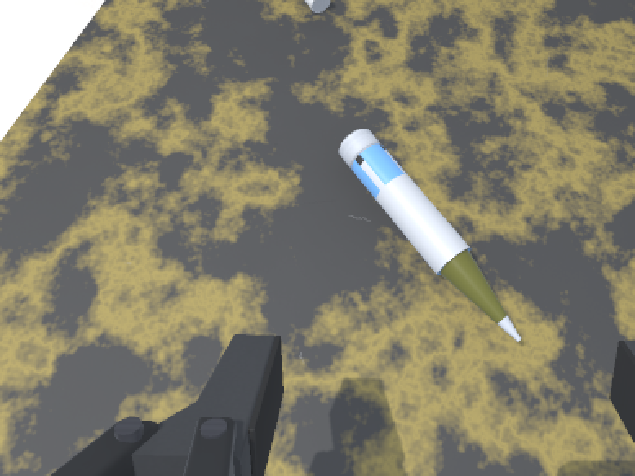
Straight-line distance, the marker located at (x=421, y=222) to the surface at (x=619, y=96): 123 mm.
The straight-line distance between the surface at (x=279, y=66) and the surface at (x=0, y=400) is 162 mm.
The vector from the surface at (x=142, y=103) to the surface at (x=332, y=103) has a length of 80 mm.
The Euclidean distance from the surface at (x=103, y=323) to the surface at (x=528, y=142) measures 178 mm.
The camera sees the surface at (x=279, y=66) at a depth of 254 mm.
